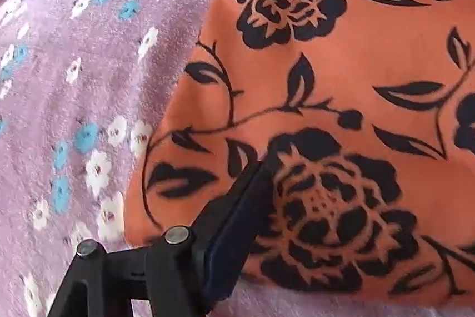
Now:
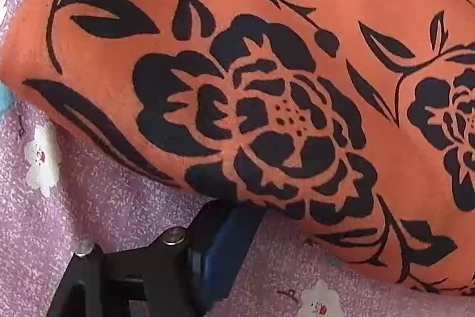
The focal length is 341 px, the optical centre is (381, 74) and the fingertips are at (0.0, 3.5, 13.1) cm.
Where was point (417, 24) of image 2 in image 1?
[433, 54]
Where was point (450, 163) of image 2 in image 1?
out of view
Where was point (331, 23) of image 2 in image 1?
[350, 102]
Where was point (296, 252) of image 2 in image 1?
[394, 301]
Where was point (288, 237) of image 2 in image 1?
[375, 293]
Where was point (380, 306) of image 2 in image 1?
out of view
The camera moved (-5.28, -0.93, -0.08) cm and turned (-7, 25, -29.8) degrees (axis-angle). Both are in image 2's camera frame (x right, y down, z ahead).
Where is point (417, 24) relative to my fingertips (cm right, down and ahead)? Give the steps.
Same point in image 1: (433, 54)
Lens distortion: small
Corrected for the turn = (433, 54) rotated by (7, -25, 29.8) degrees = (302, 2)
Disparity in x = 302 − 417 = -115 px
Pixels from centre = 302 − 381 = -79 px
Depth = (focal length × move right − pixels from centre × move ahead) ÷ disparity = (341 × (-5.28) − (-79) × (-0.08)) ÷ (-115) = (-1800.48 − 6.32) ÷ (-115) = -1806.8 ÷ (-115) = 15.7 cm
Right of the camera = (x − centre x) × depth ÷ focal length = (417 − 381) × 15.7 ÷ 341 = 1.7 cm
Down from the camera = (y − centre y) × depth ÷ focal length = (24 − 74) × 15.7 ÷ 341 = -2.3 cm
Offset = (right, down, depth) − fingertips = (1.7, -2.3, 15.7) − (0.0, 3.5, 13.1) = (1.7, -5.8, 2.6) cm
Would the fingertips close on that exact spot? no
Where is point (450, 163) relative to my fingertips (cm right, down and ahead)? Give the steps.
Same point in image 1: out of view, so can't triangulate
Estimated depth ≈ 13.7 cm
Right of the camera ≈ 2.9 cm
Down from the camera ≈ 3.7 cm
Offset = (right, down, depth) − fingertips = (2.9, 3.7, 13.7) − (0.0, 3.5, 13.1) = (2.9, 0.2, 0.6) cm
Would the fingertips close on that exact spot? maybe
